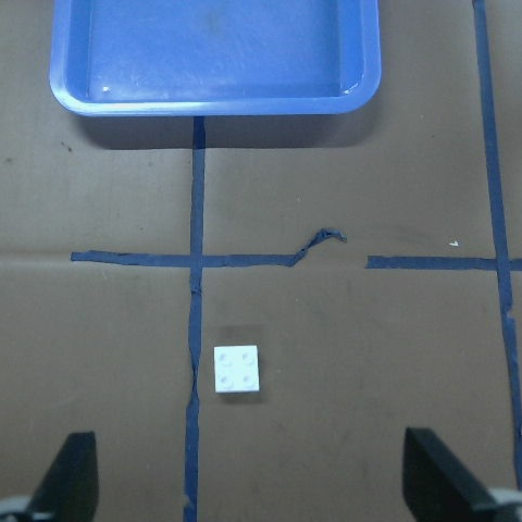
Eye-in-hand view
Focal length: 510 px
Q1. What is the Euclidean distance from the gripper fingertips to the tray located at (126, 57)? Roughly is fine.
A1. Roughly 15 in.

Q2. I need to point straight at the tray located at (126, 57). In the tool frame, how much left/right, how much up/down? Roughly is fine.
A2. Left 3 in, up 8 in.

